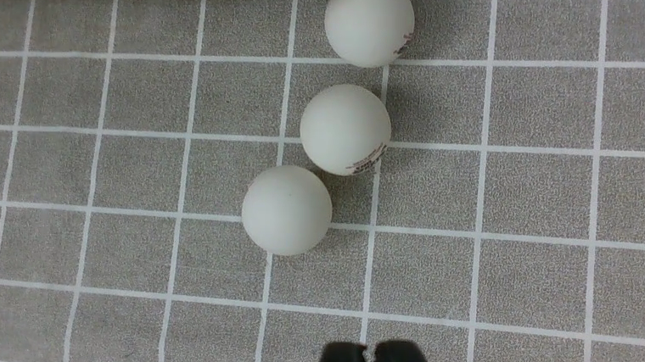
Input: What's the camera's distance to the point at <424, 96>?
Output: 363mm.
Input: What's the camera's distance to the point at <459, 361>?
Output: 341mm.
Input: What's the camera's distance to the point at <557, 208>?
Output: 341mm.
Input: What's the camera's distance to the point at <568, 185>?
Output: 341mm.
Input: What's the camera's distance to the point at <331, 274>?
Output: 361mm.
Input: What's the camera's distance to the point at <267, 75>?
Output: 385mm.
